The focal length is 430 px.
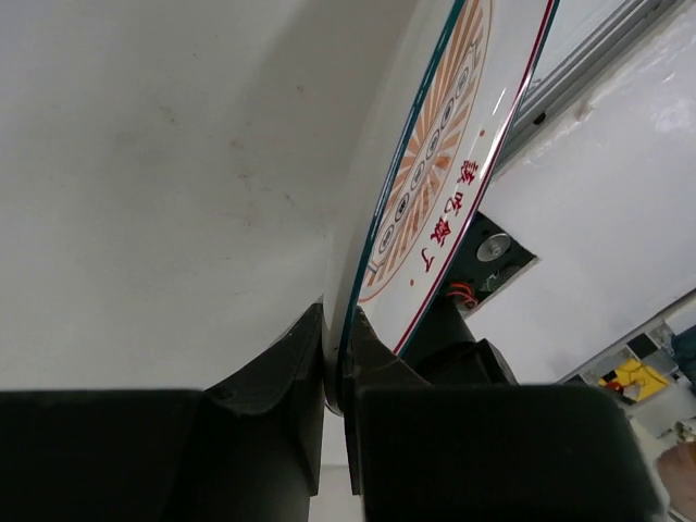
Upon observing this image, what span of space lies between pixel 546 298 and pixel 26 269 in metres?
0.441

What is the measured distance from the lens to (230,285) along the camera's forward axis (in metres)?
0.290

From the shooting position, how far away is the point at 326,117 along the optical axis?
0.222 meters

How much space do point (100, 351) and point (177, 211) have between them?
0.445 feet

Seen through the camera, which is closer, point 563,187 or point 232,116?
point 232,116

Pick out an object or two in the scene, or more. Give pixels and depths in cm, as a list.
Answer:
- sunburst plate [434,207]: 20.1 cm

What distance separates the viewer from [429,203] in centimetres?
19.7

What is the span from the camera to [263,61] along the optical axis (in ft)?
0.630

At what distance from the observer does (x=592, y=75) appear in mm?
257

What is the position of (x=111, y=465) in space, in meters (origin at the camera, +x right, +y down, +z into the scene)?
(-0.017, 0.014, 0.030)

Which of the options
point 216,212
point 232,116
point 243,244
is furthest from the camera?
point 243,244

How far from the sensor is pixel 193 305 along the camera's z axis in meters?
0.291

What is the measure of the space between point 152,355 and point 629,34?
1.233ft

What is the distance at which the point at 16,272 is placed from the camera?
0.230 meters

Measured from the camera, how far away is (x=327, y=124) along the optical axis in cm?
22.5

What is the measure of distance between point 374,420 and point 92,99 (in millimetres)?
206

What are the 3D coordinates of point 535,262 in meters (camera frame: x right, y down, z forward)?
(0.168, -0.004, 0.387)

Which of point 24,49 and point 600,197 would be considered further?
point 600,197
